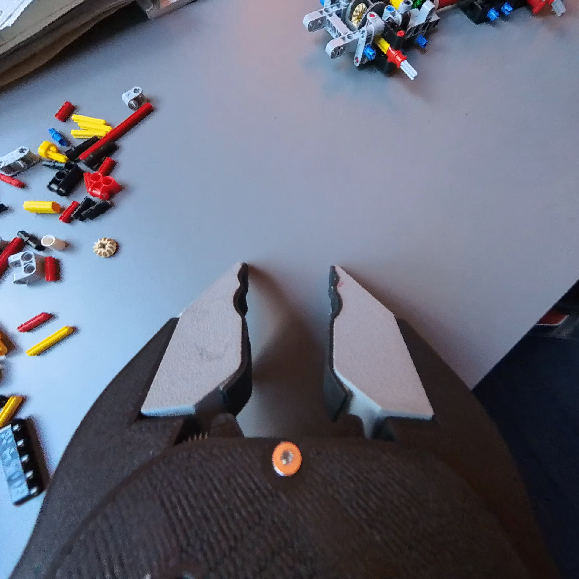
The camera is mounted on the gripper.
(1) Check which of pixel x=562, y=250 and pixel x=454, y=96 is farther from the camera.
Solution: pixel x=454, y=96
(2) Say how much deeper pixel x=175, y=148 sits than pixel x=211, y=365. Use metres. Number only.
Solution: 0.100
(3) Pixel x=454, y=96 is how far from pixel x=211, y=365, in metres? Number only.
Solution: 0.269
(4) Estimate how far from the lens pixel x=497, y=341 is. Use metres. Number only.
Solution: 0.150
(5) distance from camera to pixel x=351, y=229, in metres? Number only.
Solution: 0.165
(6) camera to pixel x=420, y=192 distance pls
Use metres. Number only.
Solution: 0.174
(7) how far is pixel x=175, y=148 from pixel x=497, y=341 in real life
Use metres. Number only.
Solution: 0.250
